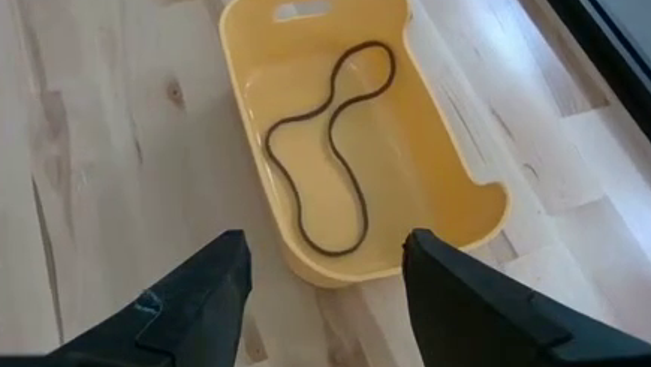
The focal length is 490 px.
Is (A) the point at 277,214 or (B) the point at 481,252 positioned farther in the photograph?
(B) the point at 481,252

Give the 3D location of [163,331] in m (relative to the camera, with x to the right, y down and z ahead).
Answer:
(-0.021, 0.019, 0.062)

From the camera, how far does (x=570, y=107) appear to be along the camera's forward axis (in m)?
0.324

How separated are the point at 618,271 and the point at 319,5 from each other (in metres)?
0.220

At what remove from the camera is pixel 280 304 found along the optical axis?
0.780ft

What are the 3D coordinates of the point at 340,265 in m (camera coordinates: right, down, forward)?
(0.007, 0.041, 0.248)

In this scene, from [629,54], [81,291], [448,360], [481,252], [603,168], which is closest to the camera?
[448,360]

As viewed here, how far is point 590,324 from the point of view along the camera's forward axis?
0.070 m

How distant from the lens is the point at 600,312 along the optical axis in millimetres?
268

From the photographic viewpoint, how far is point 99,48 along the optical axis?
10.93 inches

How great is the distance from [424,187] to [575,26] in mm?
184

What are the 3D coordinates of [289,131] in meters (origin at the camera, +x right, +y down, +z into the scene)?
(-0.021, -0.030, 0.274)

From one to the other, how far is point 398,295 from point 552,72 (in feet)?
0.629

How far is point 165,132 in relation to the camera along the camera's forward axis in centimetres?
26.4

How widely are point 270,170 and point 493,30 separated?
0.627ft

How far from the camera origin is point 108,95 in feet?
0.874

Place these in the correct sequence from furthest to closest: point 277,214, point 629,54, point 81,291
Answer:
point 629,54 → point 81,291 → point 277,214

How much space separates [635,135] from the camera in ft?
1.061

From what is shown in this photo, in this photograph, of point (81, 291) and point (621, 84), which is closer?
point (81, 291)

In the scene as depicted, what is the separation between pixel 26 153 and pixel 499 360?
0.254m

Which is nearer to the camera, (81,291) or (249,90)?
(81,291)

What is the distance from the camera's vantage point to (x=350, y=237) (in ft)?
0.837

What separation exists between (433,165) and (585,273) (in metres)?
0.104
